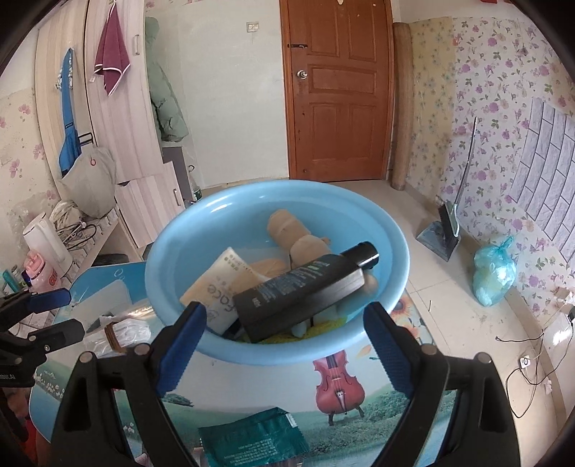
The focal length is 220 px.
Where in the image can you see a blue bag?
[492,272]

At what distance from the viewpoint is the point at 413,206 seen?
144.3 cm

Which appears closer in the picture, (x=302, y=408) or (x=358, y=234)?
(x=302, y=408)

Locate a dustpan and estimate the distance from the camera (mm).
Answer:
(438, 234), 1143 mm

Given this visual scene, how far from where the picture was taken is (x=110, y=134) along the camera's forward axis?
632 millimetres

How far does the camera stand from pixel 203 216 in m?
0.263

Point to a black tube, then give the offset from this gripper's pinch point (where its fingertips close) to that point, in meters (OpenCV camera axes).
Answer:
(306, 287), offset (0.013, -0.006, 0.019)

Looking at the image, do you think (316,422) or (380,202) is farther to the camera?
(380,202)

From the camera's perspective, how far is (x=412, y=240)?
115.6cm

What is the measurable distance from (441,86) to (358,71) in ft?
2.013

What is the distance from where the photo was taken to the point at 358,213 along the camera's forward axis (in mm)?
250

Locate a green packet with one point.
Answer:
[251, 438]

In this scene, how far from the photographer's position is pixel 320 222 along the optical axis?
288mm

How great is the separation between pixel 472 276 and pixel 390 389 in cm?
118.2

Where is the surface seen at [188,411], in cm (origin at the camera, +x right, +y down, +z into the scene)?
(-9.1, 15.9, 14.7)

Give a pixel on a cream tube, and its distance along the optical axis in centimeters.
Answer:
[219, 287], 17.2 centimeters

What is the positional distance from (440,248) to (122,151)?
169.2cm

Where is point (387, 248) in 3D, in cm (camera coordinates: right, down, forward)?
(9.8, 0.5, 19.4)

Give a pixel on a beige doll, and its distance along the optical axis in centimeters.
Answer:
[287,226], 27.9 centimeters

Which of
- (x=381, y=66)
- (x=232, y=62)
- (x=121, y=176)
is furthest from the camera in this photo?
(x=381, y=66)

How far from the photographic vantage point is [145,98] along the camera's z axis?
0.577 m

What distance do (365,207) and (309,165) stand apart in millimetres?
1500

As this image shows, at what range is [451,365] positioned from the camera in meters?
0.056
